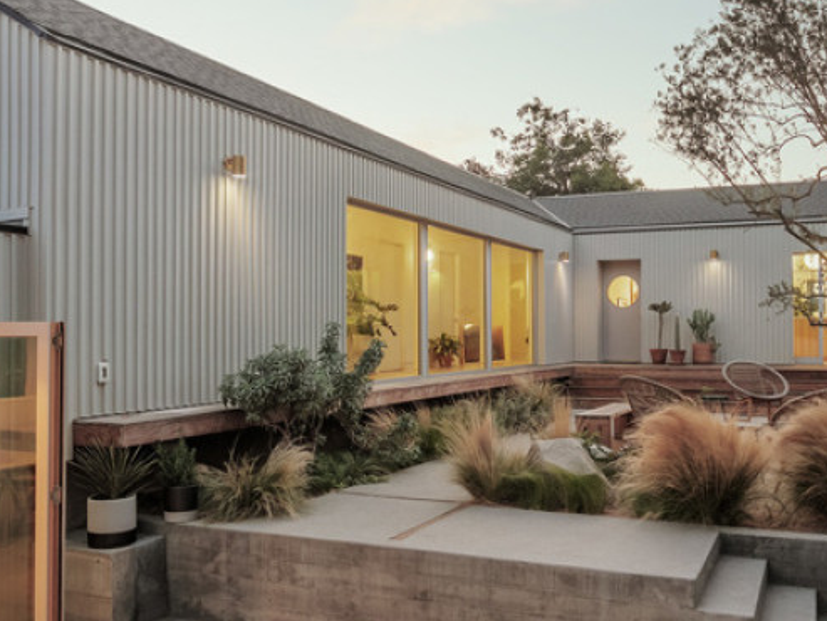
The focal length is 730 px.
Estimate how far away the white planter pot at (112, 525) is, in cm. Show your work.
Edge pixels: (112, 498), (112, 549)
Actual size ≈ 28.0 cm
Apparent size = 549 - 498 = 51 px
Distance from the camera = focal length * actual size / apparent size = 730 * 28.0 / 51 = 400.8 cm
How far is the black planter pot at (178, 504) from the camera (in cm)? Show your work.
Edge pixels: (180, 485), (180, 522)
Actual size ≈ 22.2 cm
Apparent size = 522 - 485 = 37 px
Distance from the camera = focal length * actual size / apparent size = 730 * 22.2 / 37 = 438.0 cm
